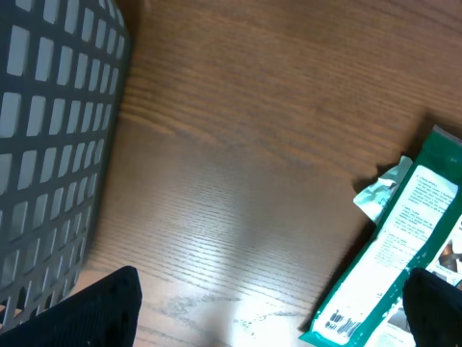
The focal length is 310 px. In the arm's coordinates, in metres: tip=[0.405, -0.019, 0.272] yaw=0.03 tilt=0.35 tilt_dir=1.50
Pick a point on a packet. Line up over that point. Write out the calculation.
Packet: at (461, 196)
Where the gripper would land: (260, 176)
Gap right in the image ≈ 0.220 m
Gap up in the image ≈ -0.016 m
Image right, in the arm's axes = (cos(yaw), sin(yaw)) = (cos(0.03), sin(0.03)) = (1.000, 0.030)
Image up, in the arm's axes = (-sin(yaw), cos(yaw)) = (-0.030, 1.000)
Move = gap right × image right + gap up × image up = 0.220 × (1.000, 0.030) + (-0.016) × (-0.030, 1.000) = (0.220, -0.009) m
New position = tip + move = (0.405, -0.019) + (0.220, -0.009) = (0.625, -0.028) m
Length of the move = √(0.220² + (-0.009)²) = 0.220 m
Lined up already (within 0.02 m)? 0.220 ≥ 0.02, so no
